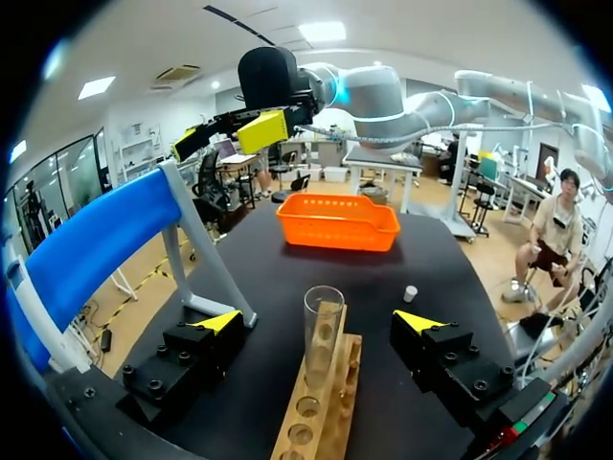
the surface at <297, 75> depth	18.5 cm.
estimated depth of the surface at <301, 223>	47.0 cm.
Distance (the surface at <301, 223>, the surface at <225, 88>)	612.2 cm.
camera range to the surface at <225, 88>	412.4 cm.
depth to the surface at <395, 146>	32.2 cm.
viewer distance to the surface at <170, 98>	300.7 cm.
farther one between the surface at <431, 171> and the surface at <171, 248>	The surface at <431, 171>.
